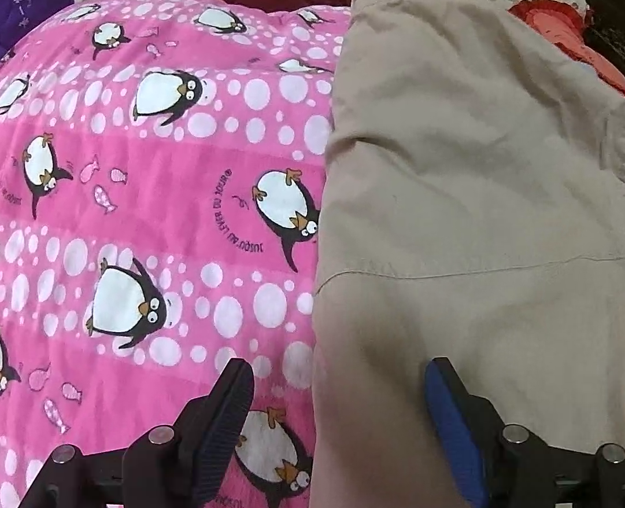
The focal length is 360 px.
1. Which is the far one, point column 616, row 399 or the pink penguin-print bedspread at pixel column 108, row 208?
pink penguin-print bedspread at pixel column 108, row 208
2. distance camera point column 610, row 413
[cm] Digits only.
9.5
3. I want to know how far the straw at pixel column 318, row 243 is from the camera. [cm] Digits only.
Not in frame
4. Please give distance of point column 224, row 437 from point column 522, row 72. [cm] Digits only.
20.0
